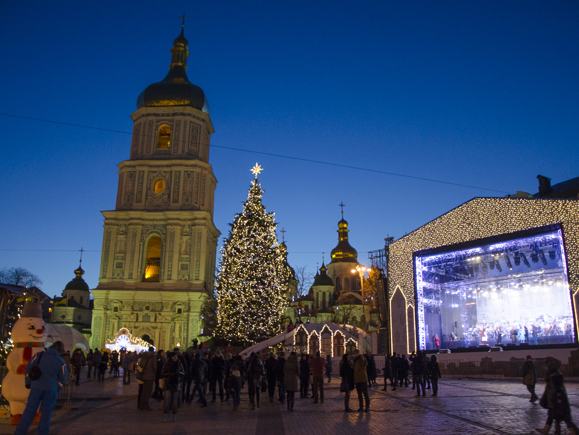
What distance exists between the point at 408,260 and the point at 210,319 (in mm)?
19231

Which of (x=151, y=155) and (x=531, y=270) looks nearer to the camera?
(x=531, y=270)

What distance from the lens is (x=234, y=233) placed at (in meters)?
31.2

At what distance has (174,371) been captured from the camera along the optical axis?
9.32 meters

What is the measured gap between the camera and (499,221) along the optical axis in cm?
2332

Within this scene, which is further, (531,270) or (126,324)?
(126,324)

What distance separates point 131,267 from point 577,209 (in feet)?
106

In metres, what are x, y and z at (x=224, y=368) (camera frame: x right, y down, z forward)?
(-1.88, 4.33, 14.44)

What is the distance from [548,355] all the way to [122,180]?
35117 mm

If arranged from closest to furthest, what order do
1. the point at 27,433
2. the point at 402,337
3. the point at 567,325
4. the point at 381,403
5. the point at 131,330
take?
the point at 27,433 < the point at 381,403 < the point at 567,325 < the point at 402,337 < the point at 131,330

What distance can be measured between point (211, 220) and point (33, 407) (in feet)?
124

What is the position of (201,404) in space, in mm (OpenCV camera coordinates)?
(-2244, 4755, 12752)

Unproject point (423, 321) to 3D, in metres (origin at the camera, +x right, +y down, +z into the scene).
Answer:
(6.84, 5.33, 25.66)

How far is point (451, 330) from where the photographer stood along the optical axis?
24928 millimetres

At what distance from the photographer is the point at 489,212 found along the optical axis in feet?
78.0

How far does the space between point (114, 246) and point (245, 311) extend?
1713 cm

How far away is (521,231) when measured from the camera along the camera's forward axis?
22254mm

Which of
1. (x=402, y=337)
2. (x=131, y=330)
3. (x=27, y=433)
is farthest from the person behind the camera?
(x=131, y=330)

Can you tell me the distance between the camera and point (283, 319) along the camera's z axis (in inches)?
1206

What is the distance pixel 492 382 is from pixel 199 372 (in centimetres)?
1167

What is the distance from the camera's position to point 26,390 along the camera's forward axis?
859 cm

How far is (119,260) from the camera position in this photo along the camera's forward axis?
41.3 m

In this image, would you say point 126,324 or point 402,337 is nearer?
point 402,337
